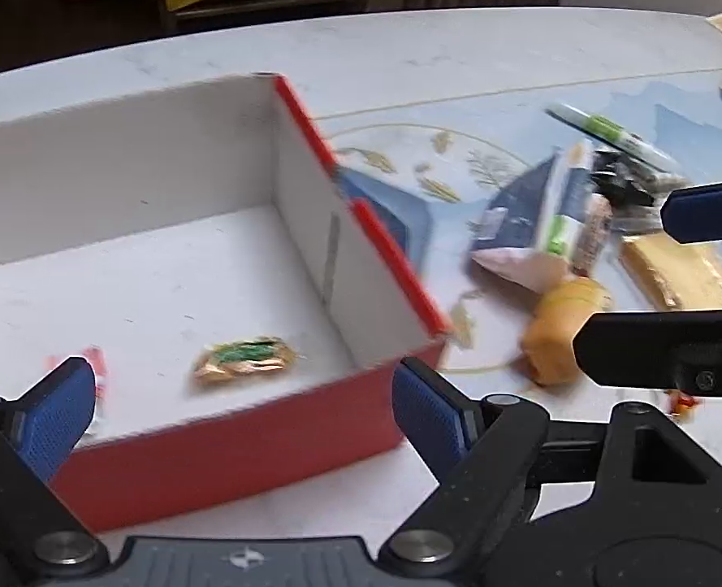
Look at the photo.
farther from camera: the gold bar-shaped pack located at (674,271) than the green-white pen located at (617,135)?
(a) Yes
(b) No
b
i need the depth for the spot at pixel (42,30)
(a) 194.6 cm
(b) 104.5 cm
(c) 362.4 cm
a
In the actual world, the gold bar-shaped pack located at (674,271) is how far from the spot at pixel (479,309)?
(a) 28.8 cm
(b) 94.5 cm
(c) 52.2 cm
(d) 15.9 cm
d
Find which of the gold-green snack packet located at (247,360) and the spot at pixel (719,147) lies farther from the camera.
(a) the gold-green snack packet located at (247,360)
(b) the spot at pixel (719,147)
b
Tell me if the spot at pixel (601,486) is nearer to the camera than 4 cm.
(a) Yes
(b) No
b
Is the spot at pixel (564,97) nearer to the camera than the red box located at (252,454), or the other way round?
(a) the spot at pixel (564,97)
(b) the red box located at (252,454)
b
